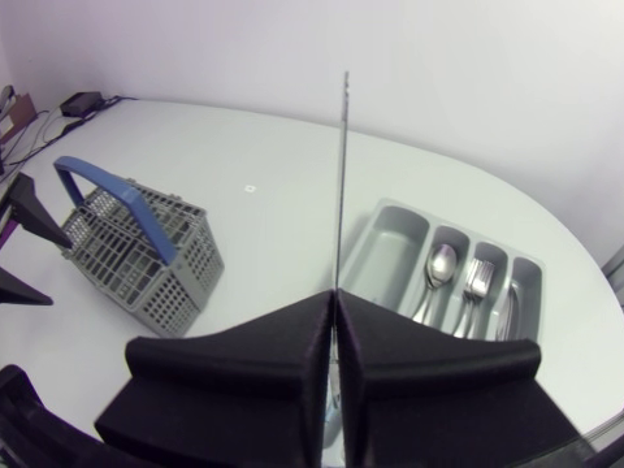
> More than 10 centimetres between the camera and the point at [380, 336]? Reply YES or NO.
NO
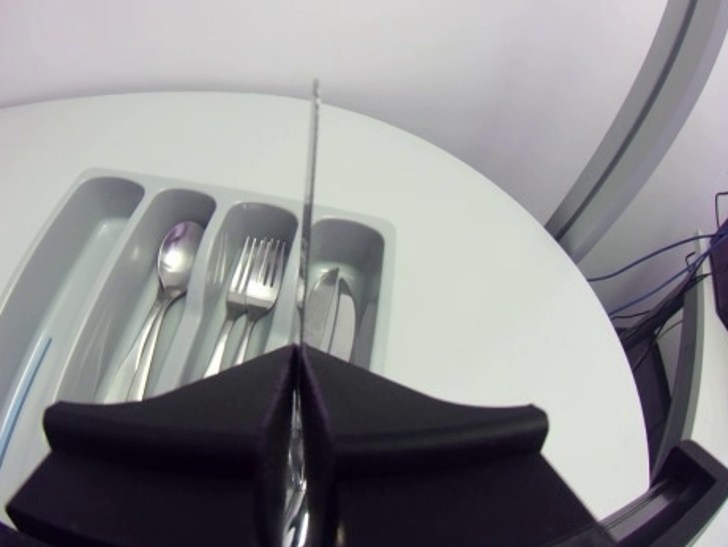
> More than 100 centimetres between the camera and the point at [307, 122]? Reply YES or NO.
NO
